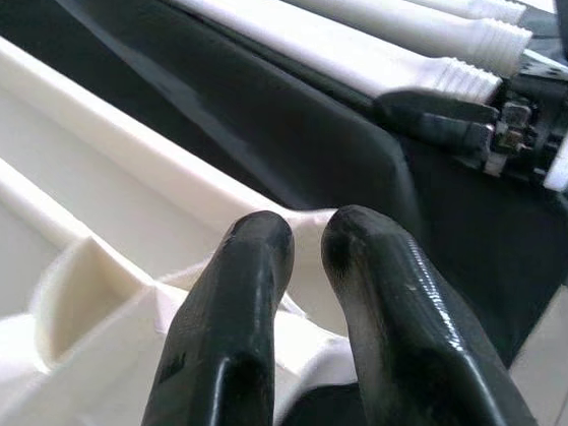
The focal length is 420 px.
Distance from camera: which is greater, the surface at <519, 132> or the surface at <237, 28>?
The surface at <237, 28> is further.

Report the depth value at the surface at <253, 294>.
Roughly 0.065 m from the viewpoint.

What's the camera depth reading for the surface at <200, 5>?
0.368 m or so.

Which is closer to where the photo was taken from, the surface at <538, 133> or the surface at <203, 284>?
It's the surface at <203, 284>.

